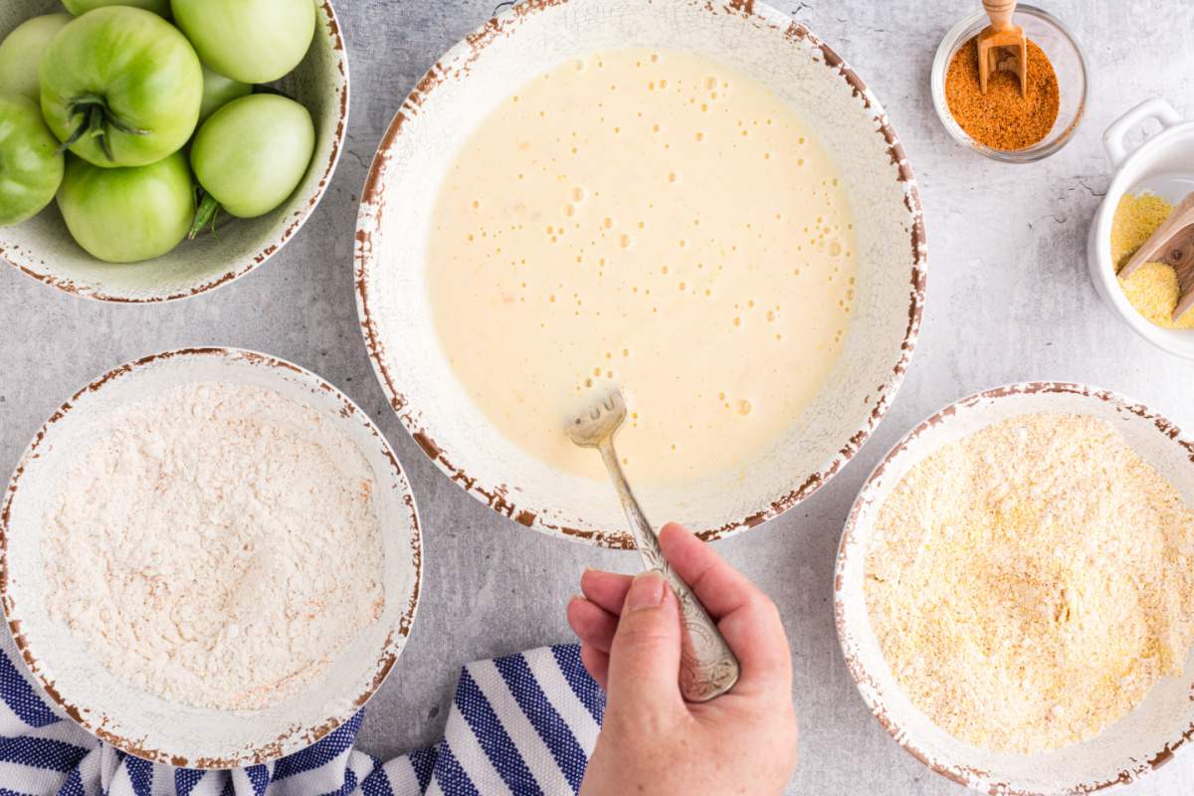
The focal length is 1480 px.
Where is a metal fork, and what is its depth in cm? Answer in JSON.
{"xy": [698, 626], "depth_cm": 71.7}
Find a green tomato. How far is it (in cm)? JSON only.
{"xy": [127, 208], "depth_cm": 73.7}
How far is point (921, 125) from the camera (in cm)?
86.9
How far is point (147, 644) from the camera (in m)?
0.825
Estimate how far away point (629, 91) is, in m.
0.820
